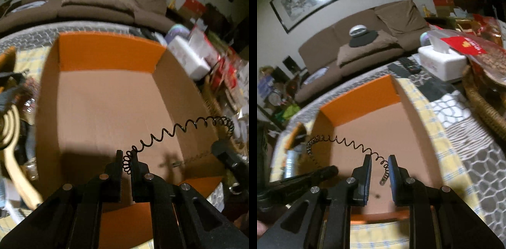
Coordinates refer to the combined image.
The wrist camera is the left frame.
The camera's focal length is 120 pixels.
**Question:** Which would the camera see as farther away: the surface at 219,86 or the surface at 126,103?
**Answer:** surface at 219,86

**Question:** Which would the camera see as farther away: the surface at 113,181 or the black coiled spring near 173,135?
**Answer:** black coiled spring near 173,135

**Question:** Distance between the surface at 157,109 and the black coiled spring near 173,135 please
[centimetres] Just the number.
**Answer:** 6.7

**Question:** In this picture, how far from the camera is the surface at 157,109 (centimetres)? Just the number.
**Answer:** 25.4

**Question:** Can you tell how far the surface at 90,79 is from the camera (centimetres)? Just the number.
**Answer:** 22.3

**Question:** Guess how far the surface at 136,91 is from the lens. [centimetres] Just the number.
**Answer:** 25.2

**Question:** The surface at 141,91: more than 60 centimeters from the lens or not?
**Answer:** no

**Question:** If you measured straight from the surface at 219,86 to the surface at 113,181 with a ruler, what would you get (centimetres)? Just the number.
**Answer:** 46.0

